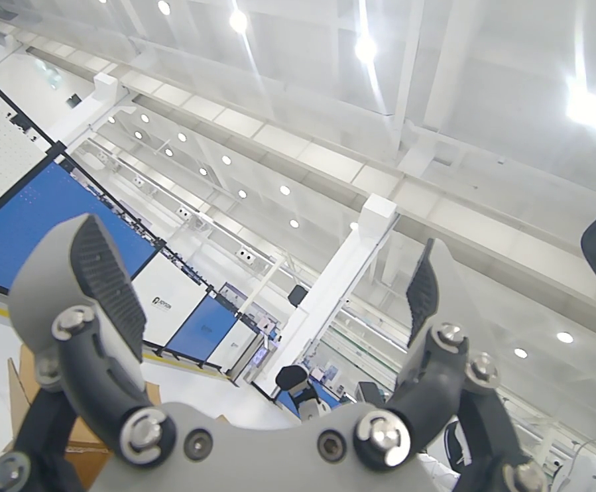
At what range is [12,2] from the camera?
36.464 ft

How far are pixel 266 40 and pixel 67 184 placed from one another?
868.5 centimetres

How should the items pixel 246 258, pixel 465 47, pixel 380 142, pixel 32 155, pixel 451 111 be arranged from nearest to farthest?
pixel 32 155 → pixel 465 47 → pixel 451 111 → pixel 380 142 → pixel 246 258

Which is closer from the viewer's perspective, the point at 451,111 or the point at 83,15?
the point at 451,111

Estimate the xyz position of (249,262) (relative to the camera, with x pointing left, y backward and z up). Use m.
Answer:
(1.760, -11.689, -0.618)

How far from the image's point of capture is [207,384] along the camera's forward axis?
487.5cm

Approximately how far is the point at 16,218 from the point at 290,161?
360.72 inches

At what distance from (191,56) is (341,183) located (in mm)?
6857

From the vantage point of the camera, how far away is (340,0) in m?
7.104

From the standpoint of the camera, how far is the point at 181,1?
28.515ft

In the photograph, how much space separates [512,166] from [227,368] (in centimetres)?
808.1

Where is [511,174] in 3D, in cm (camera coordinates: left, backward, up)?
(-526.7, -806.9, 176.5)

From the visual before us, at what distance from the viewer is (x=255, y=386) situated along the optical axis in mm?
7882

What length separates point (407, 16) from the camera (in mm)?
6746

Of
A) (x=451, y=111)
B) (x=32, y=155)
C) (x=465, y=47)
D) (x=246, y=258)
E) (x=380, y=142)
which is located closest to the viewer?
(x=32, y=155)

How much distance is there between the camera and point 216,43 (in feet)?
31.242

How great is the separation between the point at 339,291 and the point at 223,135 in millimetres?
7114

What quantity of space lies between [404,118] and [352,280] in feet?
14.825

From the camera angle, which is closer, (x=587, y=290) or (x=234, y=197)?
(x=587, y=290)

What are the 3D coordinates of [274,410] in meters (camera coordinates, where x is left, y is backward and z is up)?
(0.510, -7.135, -3.599)

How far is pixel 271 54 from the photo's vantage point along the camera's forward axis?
903.8cm

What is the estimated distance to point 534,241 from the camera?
7.900m

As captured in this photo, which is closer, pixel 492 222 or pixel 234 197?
pixel 492 222
